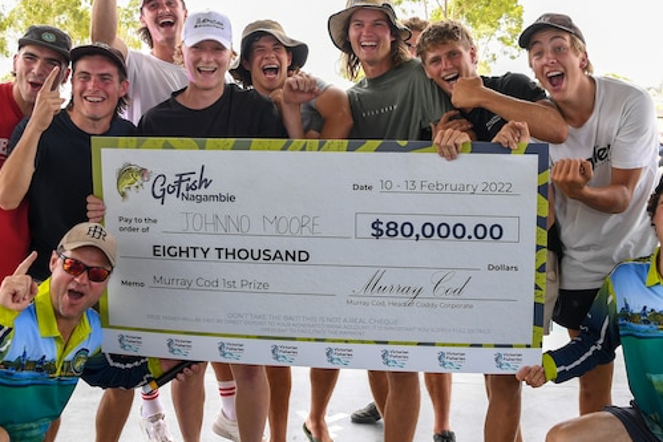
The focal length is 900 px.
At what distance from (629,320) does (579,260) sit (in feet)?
0.97

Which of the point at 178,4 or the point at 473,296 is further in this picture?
the point at 178,4

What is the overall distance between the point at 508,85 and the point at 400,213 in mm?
579

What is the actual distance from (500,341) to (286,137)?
3.29 ft

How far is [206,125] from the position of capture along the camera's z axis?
10.0 ft

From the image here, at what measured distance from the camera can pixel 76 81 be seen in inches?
119

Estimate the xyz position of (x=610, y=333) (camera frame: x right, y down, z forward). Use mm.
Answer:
(901, 365, 2866)

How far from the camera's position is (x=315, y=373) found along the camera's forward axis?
3867 mm

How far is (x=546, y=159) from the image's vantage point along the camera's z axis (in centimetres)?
272

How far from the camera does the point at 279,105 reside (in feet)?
10.3

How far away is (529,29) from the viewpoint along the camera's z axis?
2907 millimetres

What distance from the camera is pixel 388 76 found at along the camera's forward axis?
3.10 metres

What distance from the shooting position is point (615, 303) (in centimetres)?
281

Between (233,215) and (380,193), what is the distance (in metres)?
0.50

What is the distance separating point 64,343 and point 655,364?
183cm

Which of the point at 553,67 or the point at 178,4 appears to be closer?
the point at 553,67

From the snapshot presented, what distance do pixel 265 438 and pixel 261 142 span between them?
66.8 inches

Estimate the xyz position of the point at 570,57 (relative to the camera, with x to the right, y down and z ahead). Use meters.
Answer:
(0.77, -0.52, 2.86)

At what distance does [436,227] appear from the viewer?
9.26 ft

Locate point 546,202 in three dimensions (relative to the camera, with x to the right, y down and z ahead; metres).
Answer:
(0.66, -0.06, 2.74)
